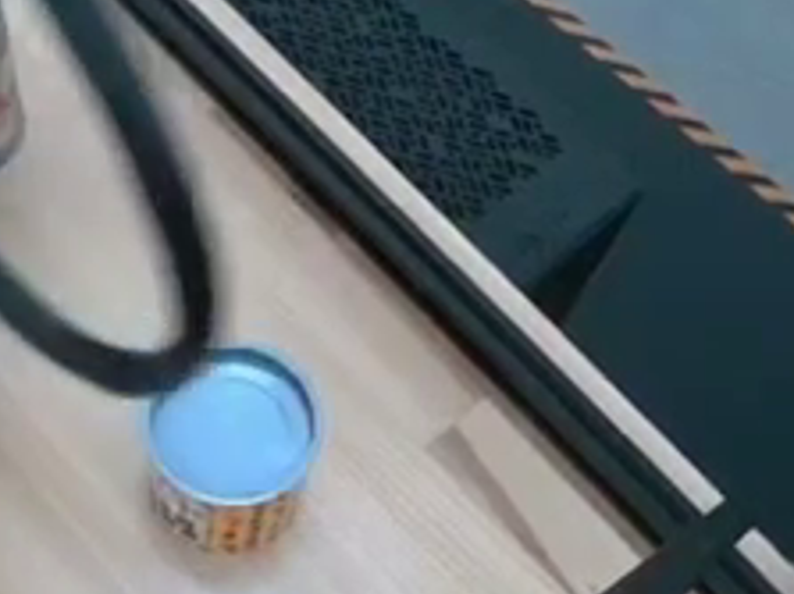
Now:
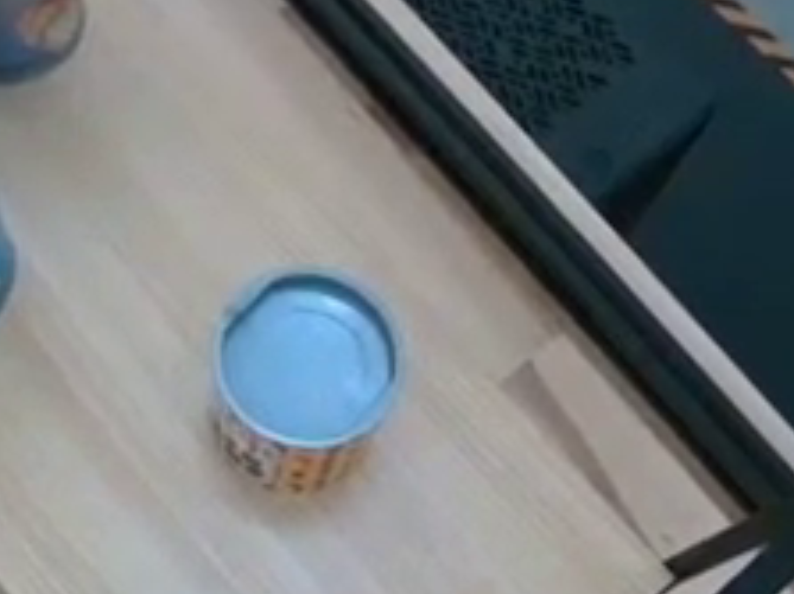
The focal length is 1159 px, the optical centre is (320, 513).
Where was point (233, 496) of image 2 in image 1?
[169, 557]
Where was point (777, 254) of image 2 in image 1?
[720, 330]
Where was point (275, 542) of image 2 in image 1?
out of view
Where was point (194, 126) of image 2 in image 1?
[128, 218]
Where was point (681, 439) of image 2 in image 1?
[601, 493]
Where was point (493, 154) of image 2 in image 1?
[411, 236]
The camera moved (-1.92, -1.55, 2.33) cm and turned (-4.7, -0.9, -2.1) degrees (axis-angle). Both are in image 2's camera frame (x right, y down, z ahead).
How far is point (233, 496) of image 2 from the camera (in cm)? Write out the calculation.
Same point in image 1: (169, 557)
Lens distortion: small
Without the rotation = (169, 557) rotated by (4.7, 0.9, 2.1) degrees = (188, 457)
Shift in x = 188 - 233 = -45 px
Pixels from centre = 188 - 320 = -132 px
Depth = (focal length × move right - pixels from centre × move ahead) / shift = (1159 × (-1.92) - (-132) × 2.33) / (-45) = (-2225.28 - (-307.56)) / (-45) = -1917.72 / (-45) = 42.6 cm
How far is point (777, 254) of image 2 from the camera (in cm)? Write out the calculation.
Same point in image 1: (720, 330)
Lens distortion: small
Without the rotation = (720, 330) rotated by (4.7, 0.9, 2.1) degrees = (755, 245)
Shift in x = 755 - 777 = -22 px
Pixels from centre = 755 - 320 = 435 px
Depth = (focal length × move right - pixels from centre × move ahead) / shift = (1159 × (-1.92) - 435 × 2.33) / (-22) = (-2225.28 - 1013.55) / (-22) = -3238.83 / (-22) = 147.2 cm
